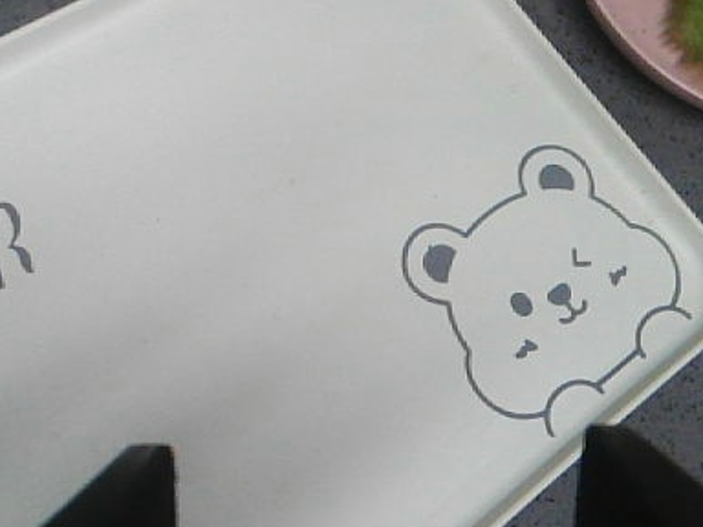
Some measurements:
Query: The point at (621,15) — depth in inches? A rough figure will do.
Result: 17 in.
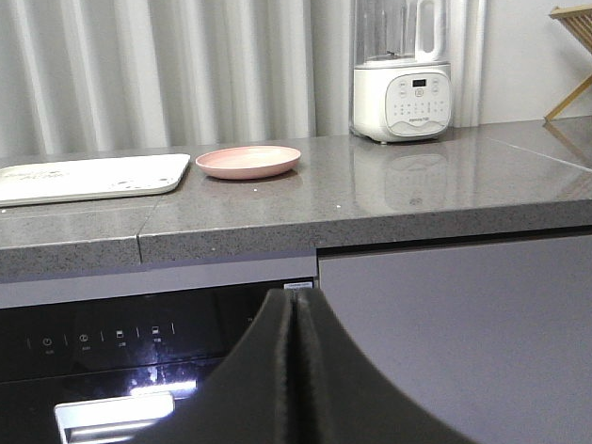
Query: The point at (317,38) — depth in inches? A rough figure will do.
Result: 47 in.
